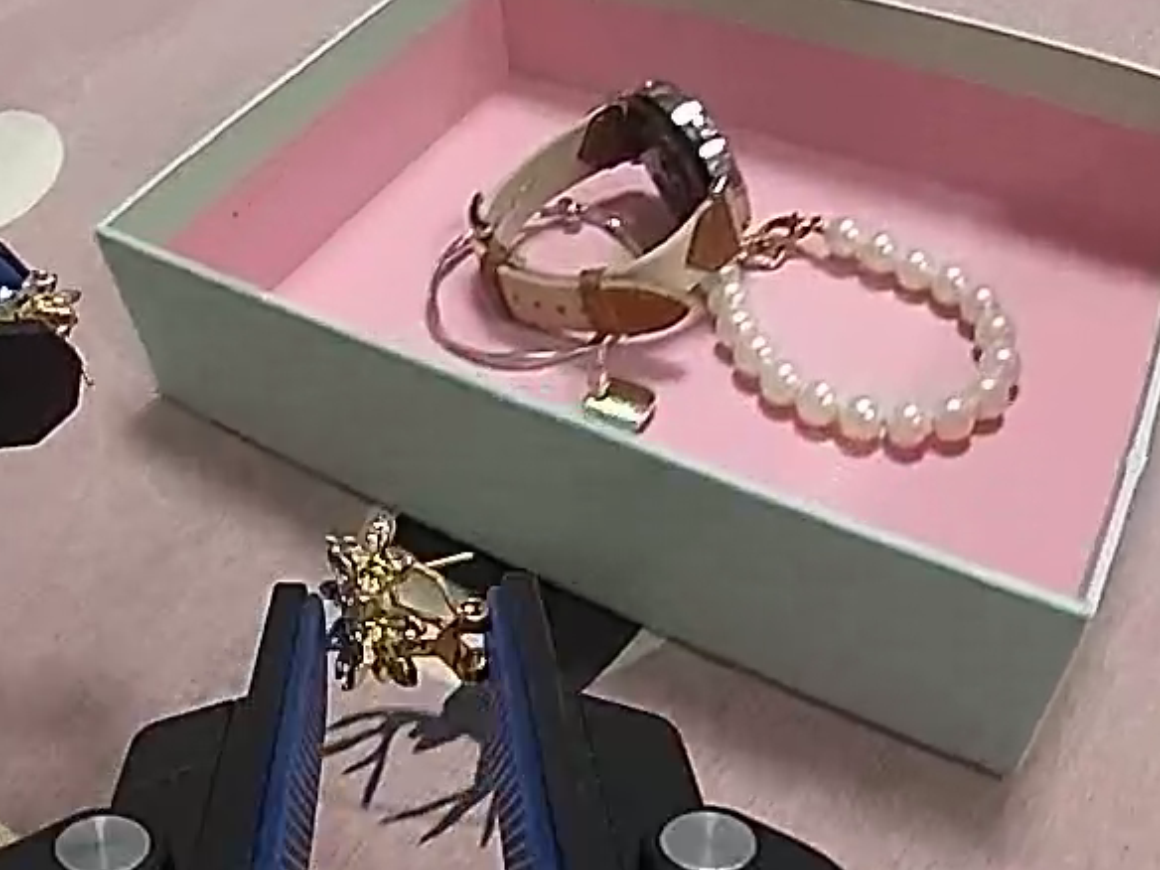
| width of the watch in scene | 0.061 meters |
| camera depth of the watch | 0.270 meters |
